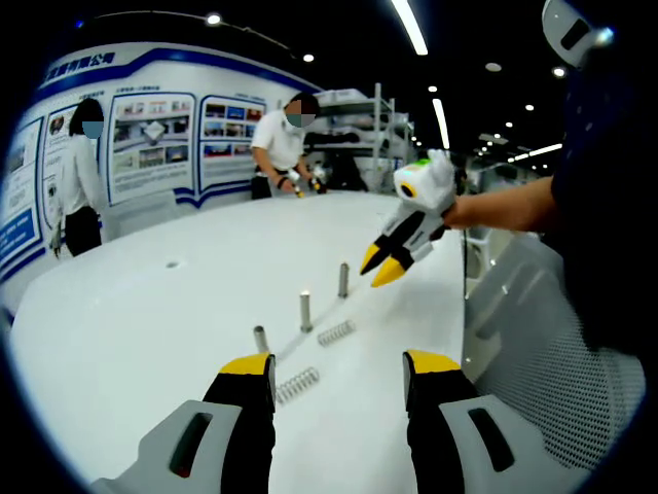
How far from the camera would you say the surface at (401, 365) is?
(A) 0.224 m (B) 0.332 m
A
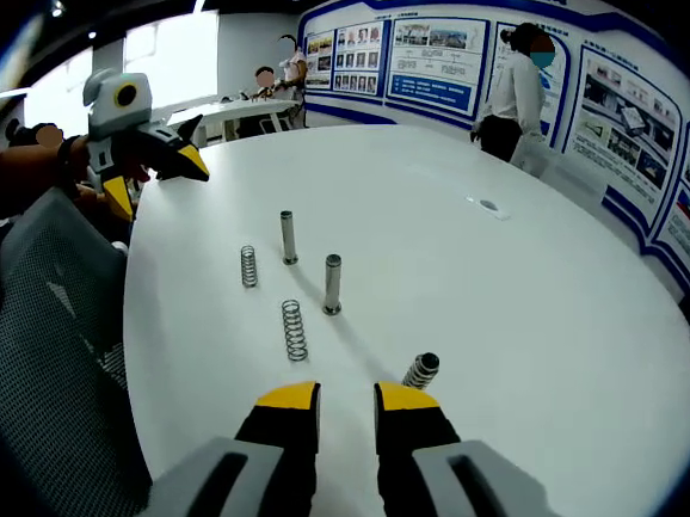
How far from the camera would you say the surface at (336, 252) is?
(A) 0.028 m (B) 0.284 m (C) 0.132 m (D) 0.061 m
B
